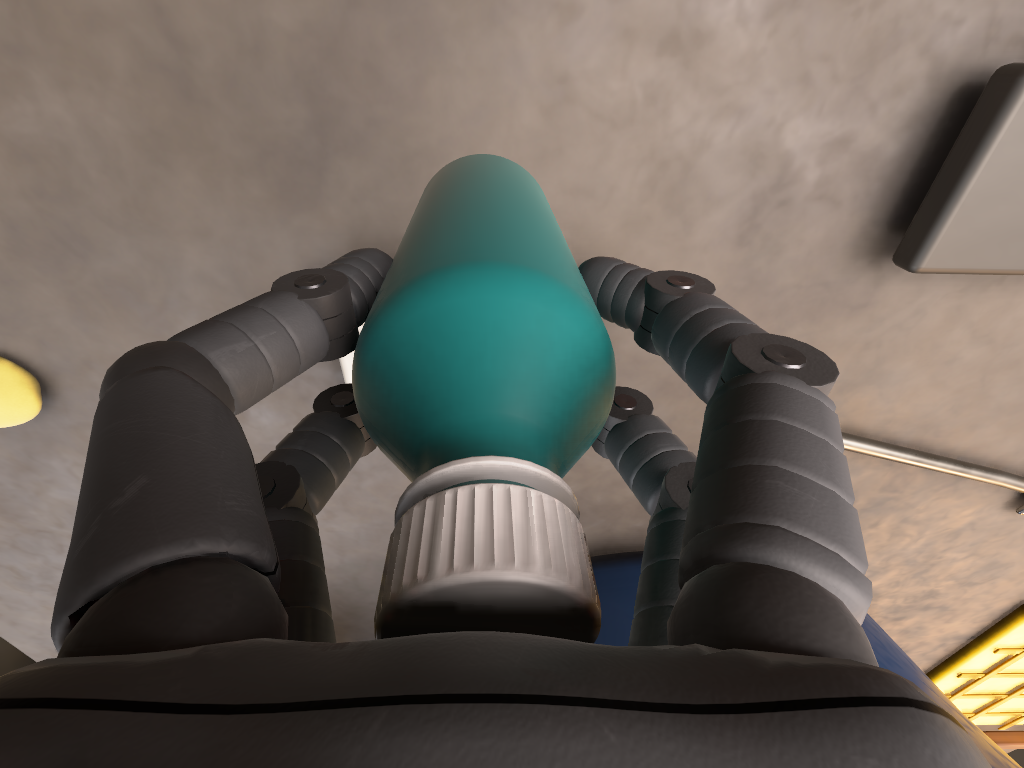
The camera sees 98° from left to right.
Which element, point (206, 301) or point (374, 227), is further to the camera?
point (206, 301)

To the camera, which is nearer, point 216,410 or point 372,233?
point 216,410

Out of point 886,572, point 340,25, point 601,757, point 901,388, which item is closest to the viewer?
point 601,757

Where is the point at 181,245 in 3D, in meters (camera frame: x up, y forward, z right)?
(0.118, 0.379, -0.282)

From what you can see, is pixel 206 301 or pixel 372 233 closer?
pixel 372 233

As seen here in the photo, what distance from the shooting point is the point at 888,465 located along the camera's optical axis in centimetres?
55.6

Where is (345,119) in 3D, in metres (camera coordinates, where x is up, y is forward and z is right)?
(0.194, 0.326, -0.122)

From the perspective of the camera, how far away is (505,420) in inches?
2.91

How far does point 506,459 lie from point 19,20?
0.465 m

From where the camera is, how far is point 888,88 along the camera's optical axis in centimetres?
32.0

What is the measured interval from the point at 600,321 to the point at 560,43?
0.992ft

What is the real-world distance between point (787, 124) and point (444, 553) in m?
0.413

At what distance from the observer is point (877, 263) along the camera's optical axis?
1.307 feet

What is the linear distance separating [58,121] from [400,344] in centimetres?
43.5

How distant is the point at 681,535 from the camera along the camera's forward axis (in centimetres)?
9.1

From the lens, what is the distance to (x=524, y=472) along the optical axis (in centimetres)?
6.5

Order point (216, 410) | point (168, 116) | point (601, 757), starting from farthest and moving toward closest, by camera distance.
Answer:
point (168, 116)
point (216, 410)
point (601, 757)

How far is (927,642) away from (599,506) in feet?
2.638

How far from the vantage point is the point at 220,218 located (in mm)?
366

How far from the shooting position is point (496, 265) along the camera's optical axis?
0.085 meters

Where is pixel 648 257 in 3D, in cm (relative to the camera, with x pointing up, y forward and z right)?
(11.2, 39.2, 12.1)

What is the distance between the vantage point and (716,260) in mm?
394

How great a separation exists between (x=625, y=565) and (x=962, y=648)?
808 millimetres
